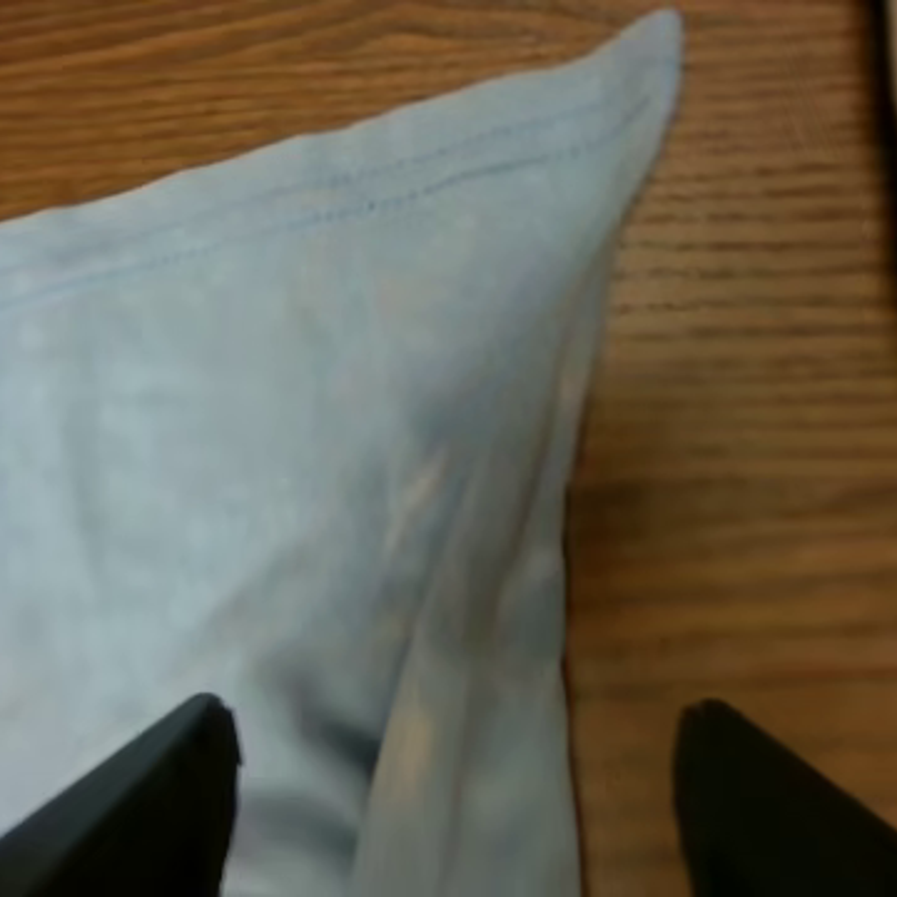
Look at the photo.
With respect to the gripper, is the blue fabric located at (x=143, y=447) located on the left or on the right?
Left
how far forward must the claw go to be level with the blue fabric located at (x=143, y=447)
6.8 centimeters
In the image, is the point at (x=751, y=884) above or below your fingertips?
Below
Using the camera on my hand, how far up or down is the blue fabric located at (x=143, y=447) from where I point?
Up by 0.7 centimeters
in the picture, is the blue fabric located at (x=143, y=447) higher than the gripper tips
Yes
